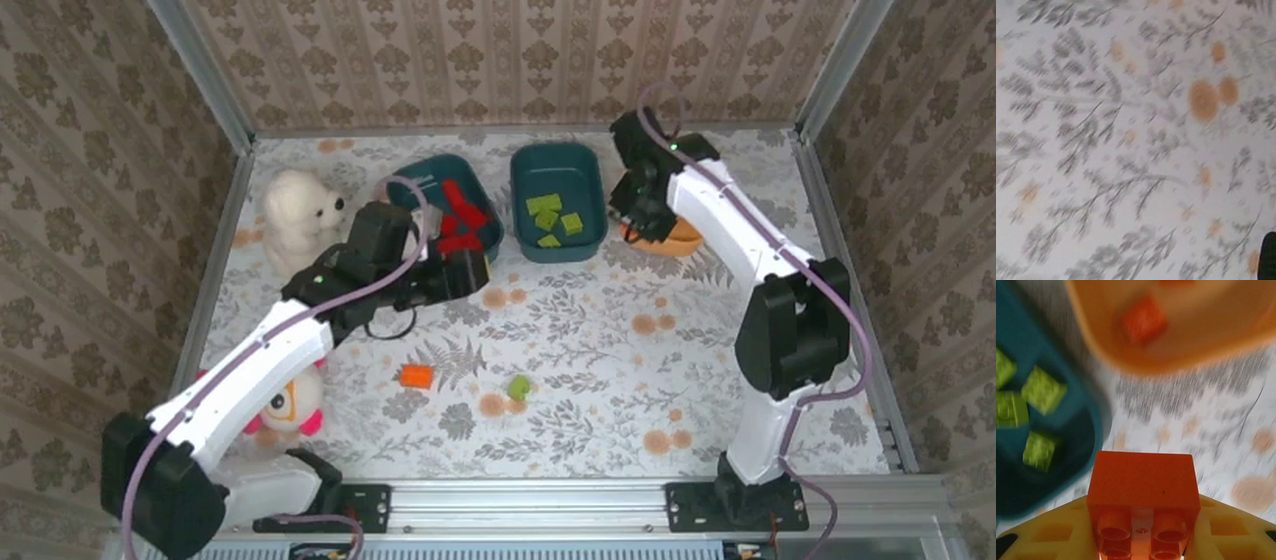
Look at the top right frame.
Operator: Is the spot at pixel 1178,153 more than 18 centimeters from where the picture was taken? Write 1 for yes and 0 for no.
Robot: 1
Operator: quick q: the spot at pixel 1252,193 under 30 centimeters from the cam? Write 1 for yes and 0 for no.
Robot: 0
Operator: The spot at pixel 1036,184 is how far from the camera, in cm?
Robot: 30.5
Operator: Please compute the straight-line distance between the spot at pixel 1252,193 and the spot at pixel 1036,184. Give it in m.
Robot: 0.243
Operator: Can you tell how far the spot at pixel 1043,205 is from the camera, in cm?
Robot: 30.8
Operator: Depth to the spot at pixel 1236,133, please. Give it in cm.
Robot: 45.7
